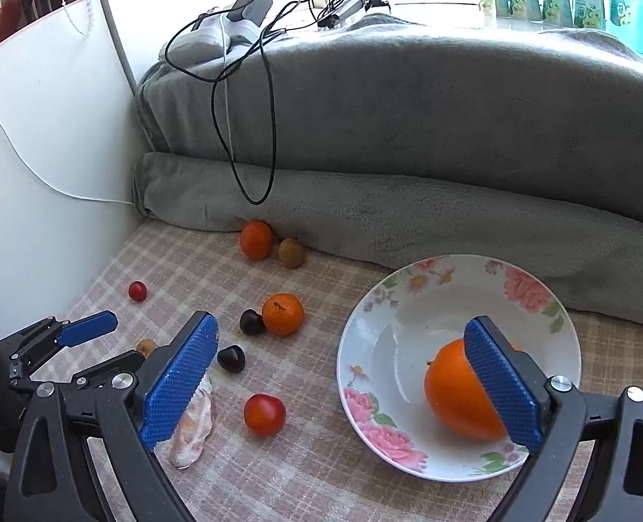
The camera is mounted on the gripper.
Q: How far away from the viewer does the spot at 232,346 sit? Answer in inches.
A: 10
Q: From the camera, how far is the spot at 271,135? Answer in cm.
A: 32
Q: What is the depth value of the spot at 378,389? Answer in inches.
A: 8
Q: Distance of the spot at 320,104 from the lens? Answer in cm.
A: 26
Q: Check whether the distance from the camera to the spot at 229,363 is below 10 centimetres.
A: No
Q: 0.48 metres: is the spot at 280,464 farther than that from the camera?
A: No
